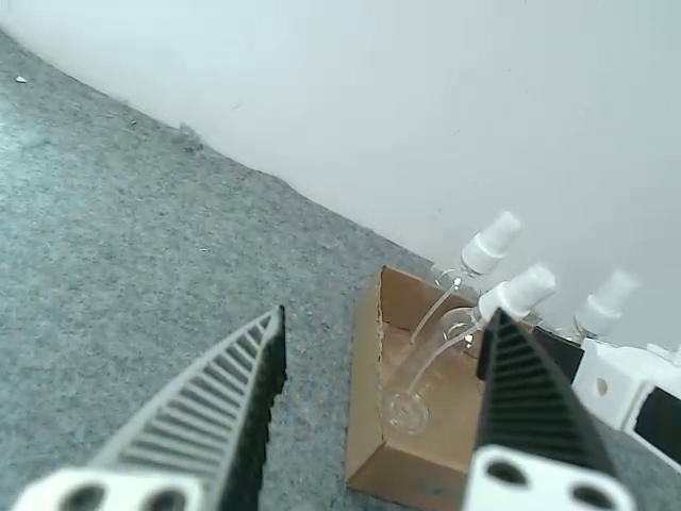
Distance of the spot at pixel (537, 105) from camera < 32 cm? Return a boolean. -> false
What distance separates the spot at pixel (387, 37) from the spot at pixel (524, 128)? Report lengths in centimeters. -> 14.5 cm
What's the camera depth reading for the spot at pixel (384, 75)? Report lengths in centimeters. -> 43.3 cm
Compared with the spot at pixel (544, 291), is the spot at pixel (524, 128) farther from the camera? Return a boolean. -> true
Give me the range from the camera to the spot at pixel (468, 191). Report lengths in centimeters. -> 47.2 cm
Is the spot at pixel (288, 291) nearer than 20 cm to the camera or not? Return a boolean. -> false
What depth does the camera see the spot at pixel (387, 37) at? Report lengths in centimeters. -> 41.7 cm
